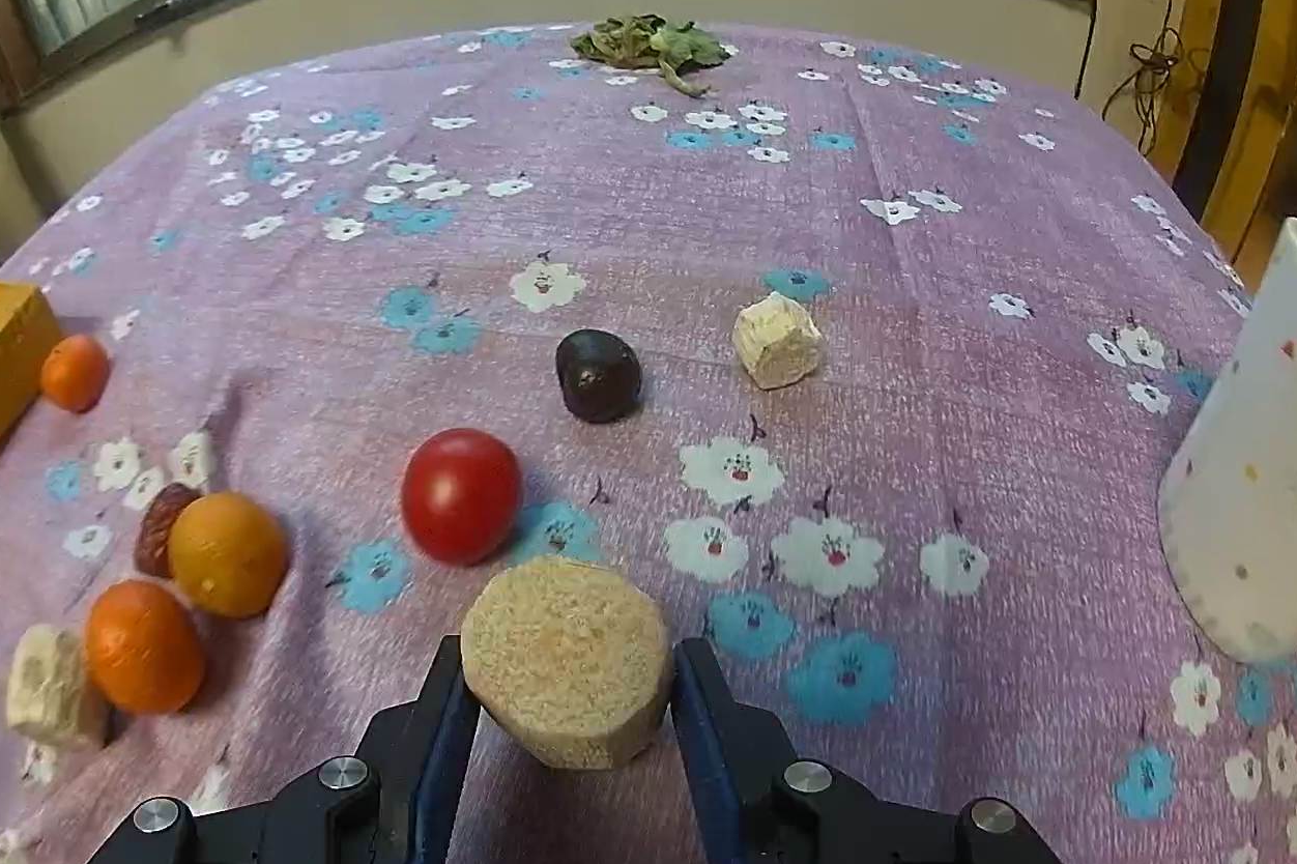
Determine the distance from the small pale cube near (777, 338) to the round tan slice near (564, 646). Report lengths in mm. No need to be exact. 111 millimetres
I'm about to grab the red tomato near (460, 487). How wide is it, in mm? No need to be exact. 28 millimetres
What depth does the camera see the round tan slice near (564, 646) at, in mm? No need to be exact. 103 millimetres
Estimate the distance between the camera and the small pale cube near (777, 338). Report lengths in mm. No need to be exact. 168 millimetres
